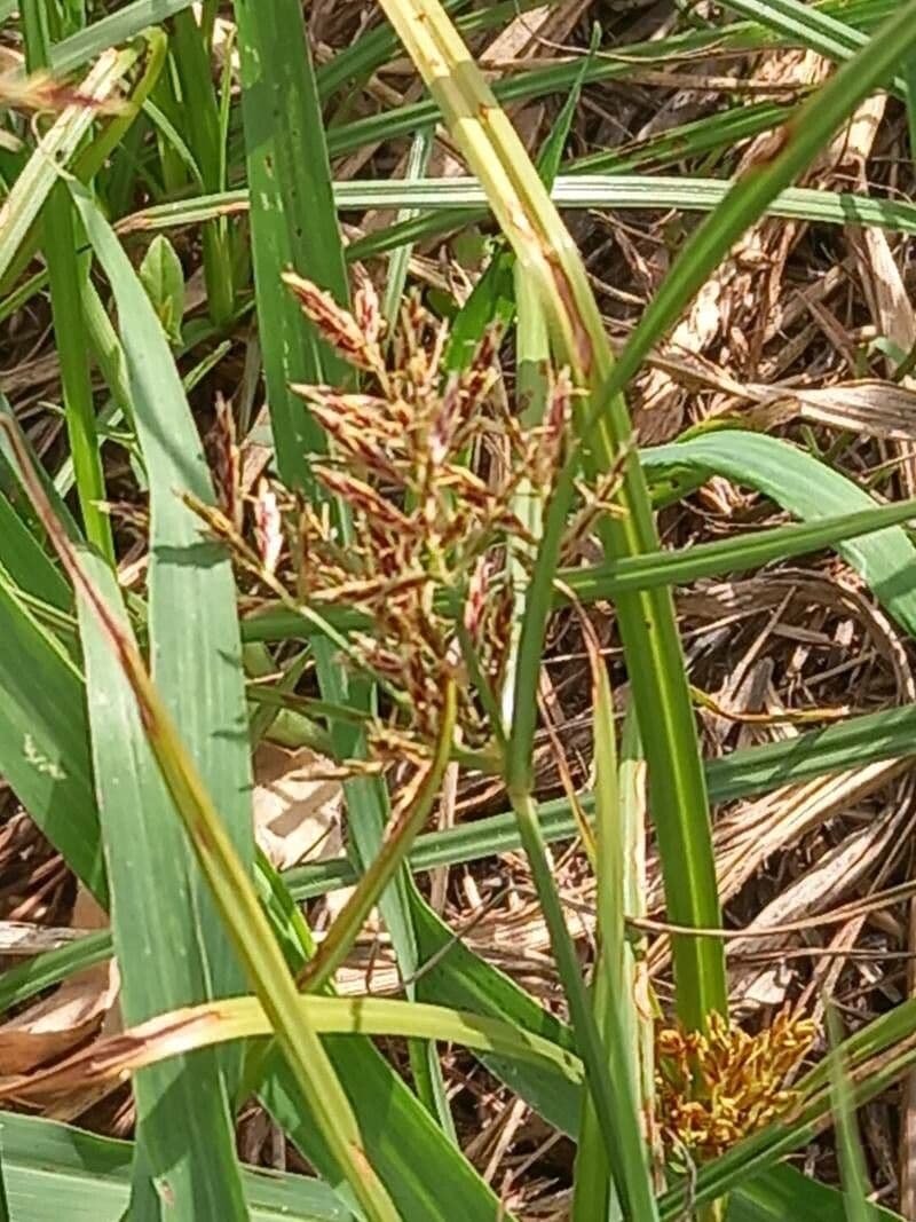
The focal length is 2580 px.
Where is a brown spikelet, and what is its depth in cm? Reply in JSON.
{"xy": [333, 323], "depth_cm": 29.5}
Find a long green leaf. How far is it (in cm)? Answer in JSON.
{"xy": [213, 739], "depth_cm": 34.6}
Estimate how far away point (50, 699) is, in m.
0.369
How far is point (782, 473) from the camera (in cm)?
40.1
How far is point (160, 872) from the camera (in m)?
0.333
